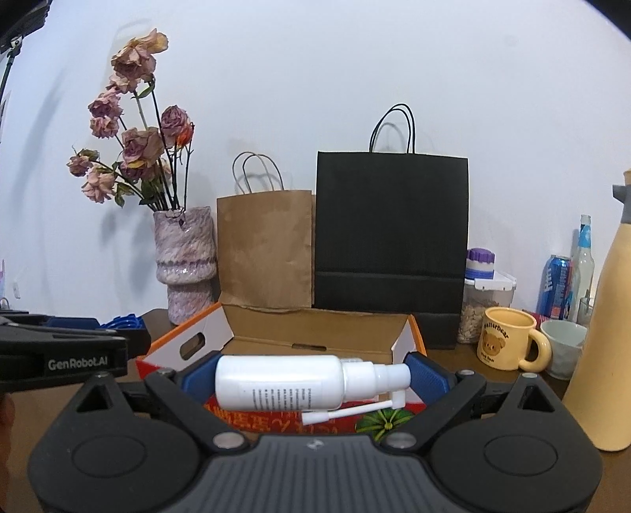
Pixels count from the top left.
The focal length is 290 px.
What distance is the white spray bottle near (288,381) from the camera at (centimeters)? 12 cm
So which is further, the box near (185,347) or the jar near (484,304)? the jar
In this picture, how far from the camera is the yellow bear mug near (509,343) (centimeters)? 38 cm
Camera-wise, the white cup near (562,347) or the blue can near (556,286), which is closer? the white cup
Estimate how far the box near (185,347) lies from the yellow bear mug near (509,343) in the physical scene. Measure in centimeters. 50 cm
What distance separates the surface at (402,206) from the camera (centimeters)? 45 cm
